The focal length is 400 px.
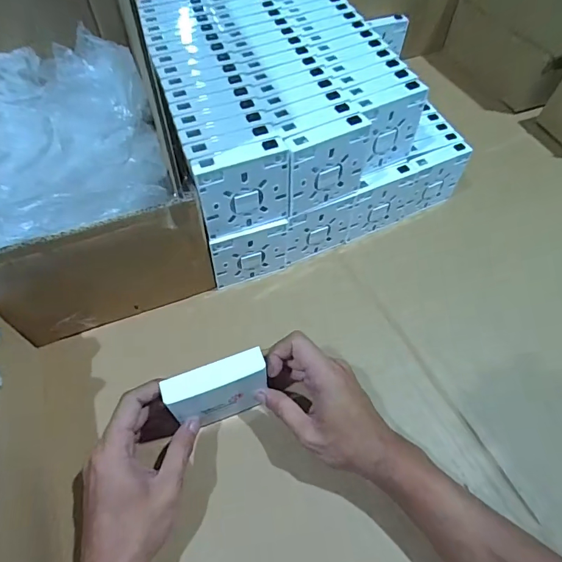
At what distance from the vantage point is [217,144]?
35.2cm

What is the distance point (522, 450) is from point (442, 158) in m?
0.327

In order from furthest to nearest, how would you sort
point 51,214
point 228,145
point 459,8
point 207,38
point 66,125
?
point 459,8 → point 207,38 → point 66,125 → point 228,145 → point 51,214

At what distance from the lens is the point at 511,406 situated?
0.404 metres

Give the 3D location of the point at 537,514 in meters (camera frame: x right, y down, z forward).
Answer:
(0.229, 0.208, 0.355)

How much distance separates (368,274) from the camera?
1.634 ft

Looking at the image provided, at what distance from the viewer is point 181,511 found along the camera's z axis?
1.139ft

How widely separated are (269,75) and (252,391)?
12.52 inches

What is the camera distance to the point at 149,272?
40.3 cm

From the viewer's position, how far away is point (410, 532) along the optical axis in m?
0.340

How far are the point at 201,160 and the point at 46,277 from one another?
0.172 meters

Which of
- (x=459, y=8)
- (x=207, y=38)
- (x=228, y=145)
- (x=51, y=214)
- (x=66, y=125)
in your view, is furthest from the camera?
(x=459, y=8)

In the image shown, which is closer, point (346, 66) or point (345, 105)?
point (345, 105)

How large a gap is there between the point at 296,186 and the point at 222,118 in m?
0.093

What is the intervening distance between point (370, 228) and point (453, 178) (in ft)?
0.420

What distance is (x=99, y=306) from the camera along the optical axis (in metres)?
0.416

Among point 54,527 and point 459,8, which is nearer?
point 54,527

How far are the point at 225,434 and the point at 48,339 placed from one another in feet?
0.701

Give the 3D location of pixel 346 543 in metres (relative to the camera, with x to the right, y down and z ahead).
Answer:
(0.055, 0.221, 0.336)

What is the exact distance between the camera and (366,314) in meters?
0.470

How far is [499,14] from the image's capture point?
647 millimetres

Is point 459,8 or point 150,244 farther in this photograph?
point 459,8

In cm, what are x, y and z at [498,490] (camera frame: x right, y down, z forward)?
(20.1, 19.3, 36.6)
